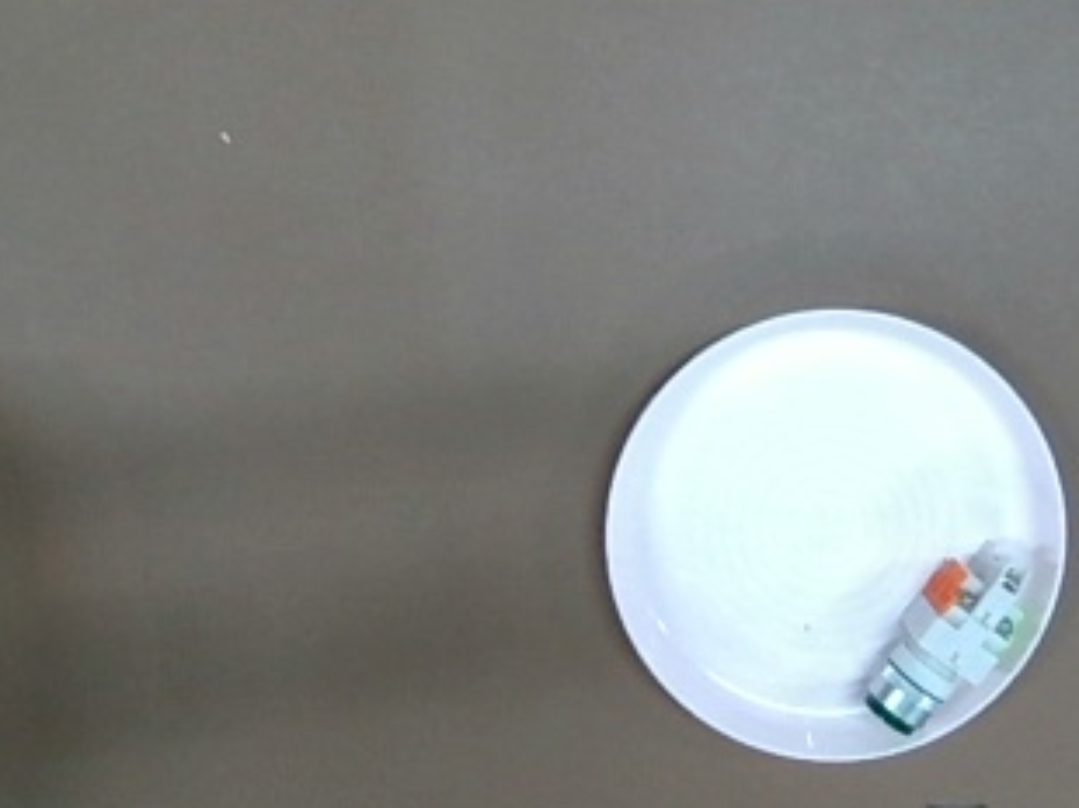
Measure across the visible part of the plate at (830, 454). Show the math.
Actual span ≈ 18.4 cm
Edge pixels: (607, 536), (1063, 536)
Span in the image = 1063 − 607 = 456 px
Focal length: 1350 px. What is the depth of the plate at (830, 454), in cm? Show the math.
Distance = focal length × actual span ÷ span in the image = 1350 × 18.4 ÷ 456 = 54.5 cm
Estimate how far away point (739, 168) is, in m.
0.552
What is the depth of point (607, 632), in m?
0.567
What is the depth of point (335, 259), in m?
0.560
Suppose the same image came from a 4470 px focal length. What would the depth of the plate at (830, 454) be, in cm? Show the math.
Distance = focal length × actual span ÷ span in the image = 4470 × 18.4 ÷ 456 = 180.4 cm
